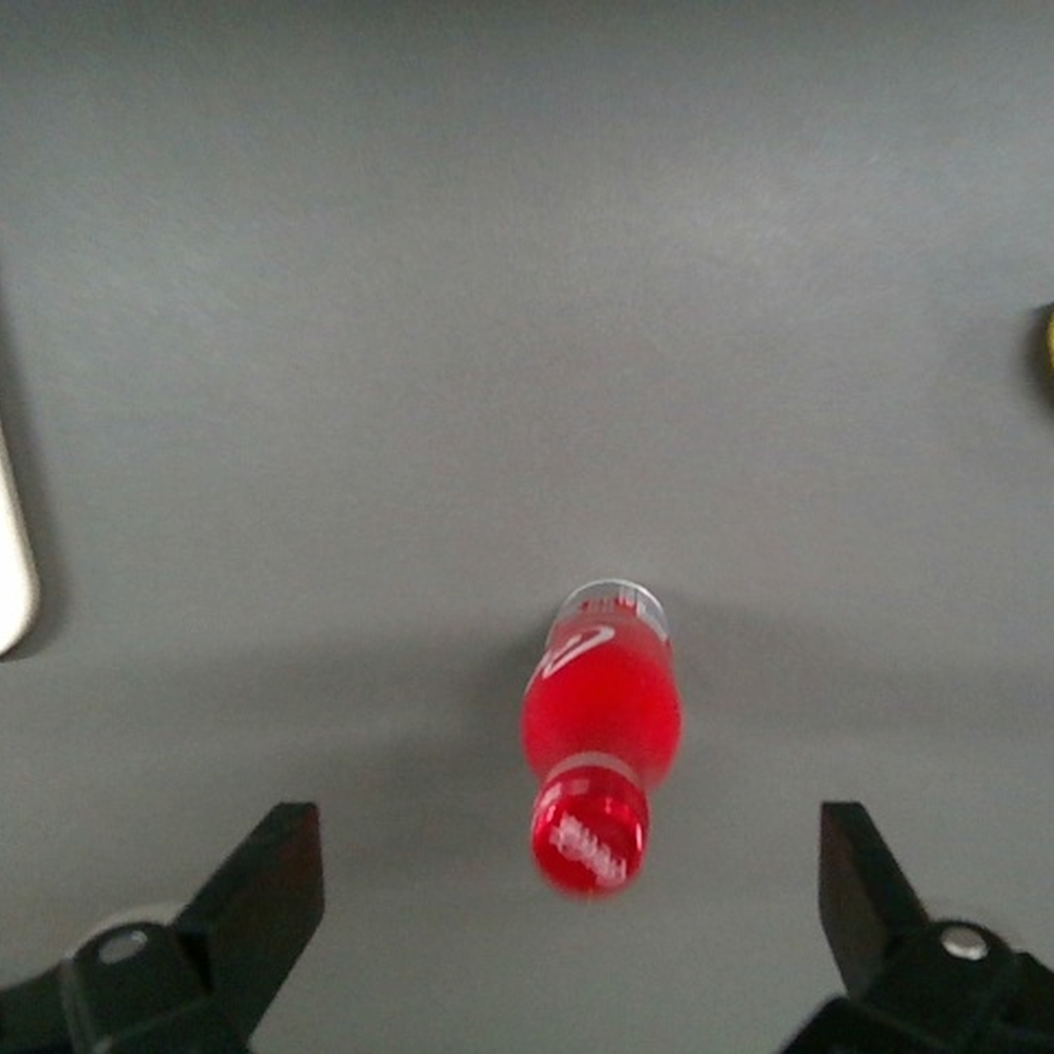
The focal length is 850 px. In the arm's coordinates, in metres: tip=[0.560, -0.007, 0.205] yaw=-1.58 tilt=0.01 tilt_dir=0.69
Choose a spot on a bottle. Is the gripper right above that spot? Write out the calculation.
Bottle: at (600, 714)
Spot straight below the gripper: (583, 681)
Error right in the image ~ 0.005 m
Error up in the image ~ -0.006 m
Image right, in the arm's axes = (cos(yaw), sin(yaw)) = (cos(-1.58), sin(-1.58)) = (-0.009, -1.000)
Image up, in the arm's axes = (-sin(yaw), cos(yaw)) = (1.000, -0.009)
Move = error right * image right + error up * image up = 0.005 * (-0.009, -1.000) + (-0.006) * (1.000, -0.009) = (-0.006, -0.005) m
New position = tip + move = (0.560, -0.007) + (-0.006, -0.005) = (0.554, -0.012) m
Length of the move = sqrt((-0.006)**2 + (-0.005)**2) = 0.008 m
Lined up (within 0.02 m)? 0.008 < 0.02, so yes
